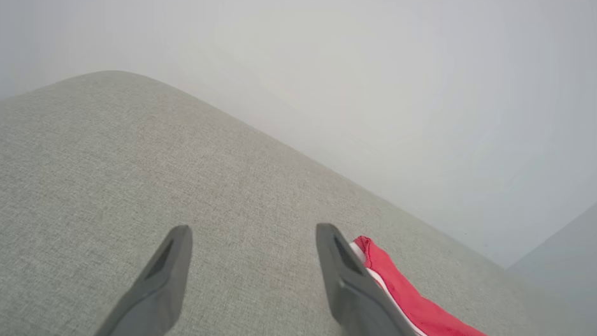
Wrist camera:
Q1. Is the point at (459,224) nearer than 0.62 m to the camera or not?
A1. No.

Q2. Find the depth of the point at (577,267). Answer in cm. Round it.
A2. 89 cm.

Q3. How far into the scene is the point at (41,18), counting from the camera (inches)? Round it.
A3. 26 in.

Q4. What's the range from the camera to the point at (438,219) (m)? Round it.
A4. 0.79 m.

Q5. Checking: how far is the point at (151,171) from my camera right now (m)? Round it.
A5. 0.29 m.

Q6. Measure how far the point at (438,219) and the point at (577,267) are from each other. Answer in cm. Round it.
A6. 46 cm.

